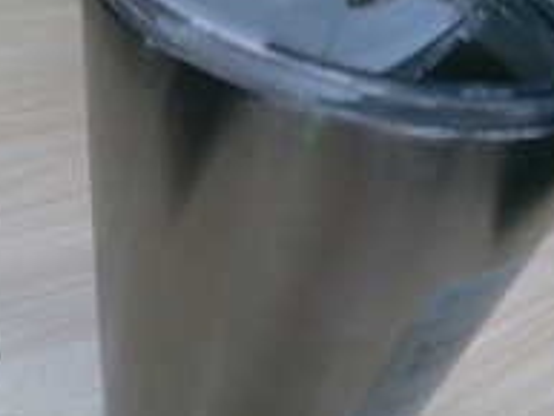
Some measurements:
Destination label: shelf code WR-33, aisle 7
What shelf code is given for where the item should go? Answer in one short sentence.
The shelf code is WR-33.
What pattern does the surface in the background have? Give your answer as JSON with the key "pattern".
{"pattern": "wood grain"}
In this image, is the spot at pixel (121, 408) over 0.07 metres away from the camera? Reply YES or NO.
YES
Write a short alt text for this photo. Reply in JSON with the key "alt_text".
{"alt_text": "Blurry close-up of a metallic tumbler with a clear lid on a pale wood-grain surface"}
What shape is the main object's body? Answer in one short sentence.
It is rounded like a cylinder and narrows toward the bottom.
